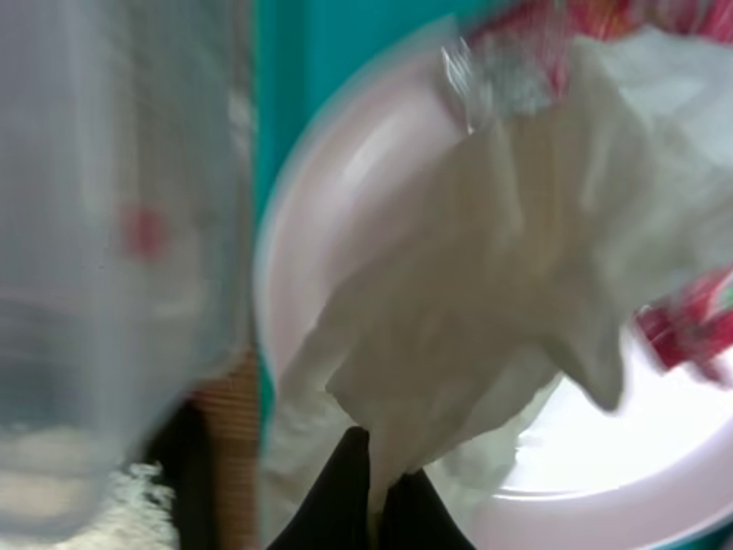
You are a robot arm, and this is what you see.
### Compared to the point at [628, 34], how much farther from the lens is the point at [238, 272]? Use centimeters.
around 5.2 cm

### Compared to the point at [721, 80], how much farther from the lens is the point at [125, 393]? Use centimeters.
around 7.6 cm

### Compared to the point at [729, 207], how much farther from the lens is the point at [643, 352]? Use centimeters.
around 2.5 cm

### What's the camera depth reading for the point at [600, 202]? Use centimeters.
around 15.0 cm

### how far away is the point at [600, 202] from the point at [238, 272]
Use centimeters.
around 13.3 cm

### Work out how far the point at [729, 207] is from the point at [643, 352]. Use centimeters.
around 5.5 cm

